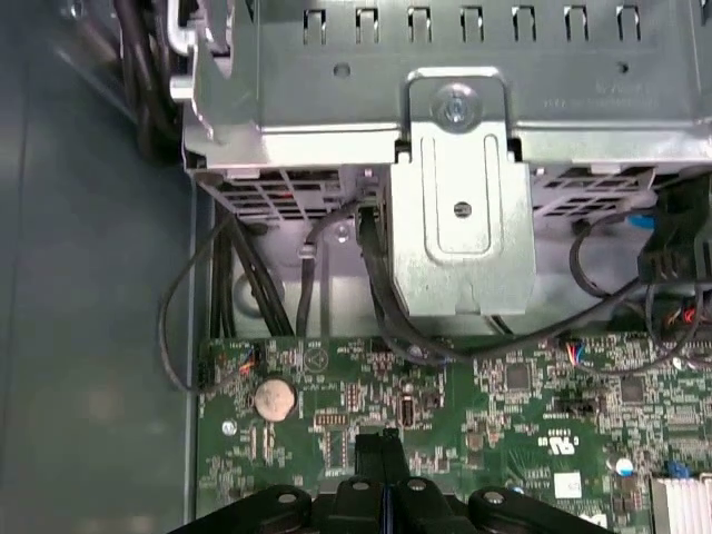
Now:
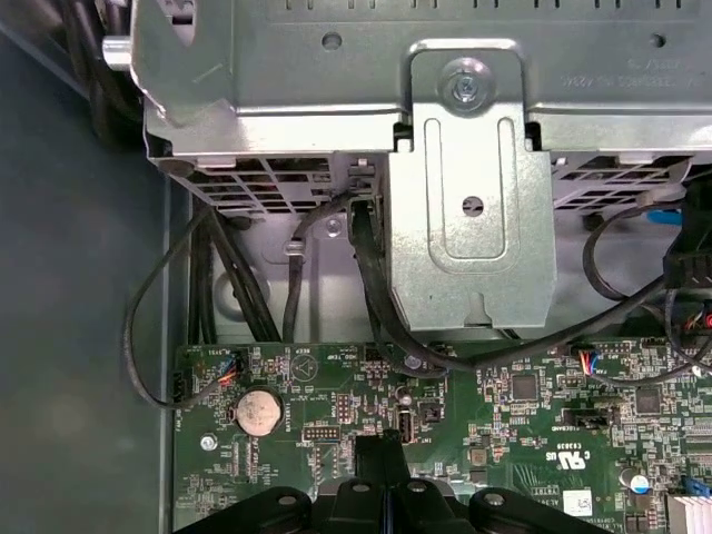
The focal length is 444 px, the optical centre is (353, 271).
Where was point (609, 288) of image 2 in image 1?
[594, 287]
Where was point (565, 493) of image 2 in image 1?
[556, 476]
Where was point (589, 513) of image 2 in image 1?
[578, 495]
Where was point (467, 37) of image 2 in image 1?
[457, 66]
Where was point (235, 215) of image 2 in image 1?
[253, 222]
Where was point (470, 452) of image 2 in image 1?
[467, 437]
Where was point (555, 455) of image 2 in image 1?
[546, 441]
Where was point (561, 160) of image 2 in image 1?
[540, 170]
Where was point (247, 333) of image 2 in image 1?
[264, 328]
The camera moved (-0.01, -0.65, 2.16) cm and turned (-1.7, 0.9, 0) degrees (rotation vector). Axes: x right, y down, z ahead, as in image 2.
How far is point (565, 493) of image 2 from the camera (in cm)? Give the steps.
Same point in image 1: (556, 476)
Lens distortion: small
With the camera's turn undone = (556, 476) rotated by (1.7, -0.9, 0) degrees = (545, 459)
Shift in y = 459 − 493 = -34 px
Pixels from centre = 459 − 271 = 188 px
Depth = (focal length × move down − pixels from centre × move ahead) ÷ shift = (444 × (-0.65) − 188 × 2.16) ÷ (-34) = (-288.6 − 406.08) ÷ (-34) = -694.68 ÷ (-34) = 20.4 cm
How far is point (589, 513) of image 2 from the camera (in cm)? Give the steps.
Same point in image 1: (578, 495)
Lens distortion: small
With the camera's turn undone = (578, 495) rotated by (1.7, -0.9, 0) degrees = (566, 477)
Shift in y = 477 − 513 = -36 px
Pixels from centre = 477 − 271 = 206 px
Depth = (focal length × move down − pixels from centre × move ahead) ÷ shift = (444 × (-0.65) − 206 × 2.16) ÷ (-36) = (-288.6 − 444.96) ÷ (-36) = -733.56 ÷ (-36) = 20.4 cm
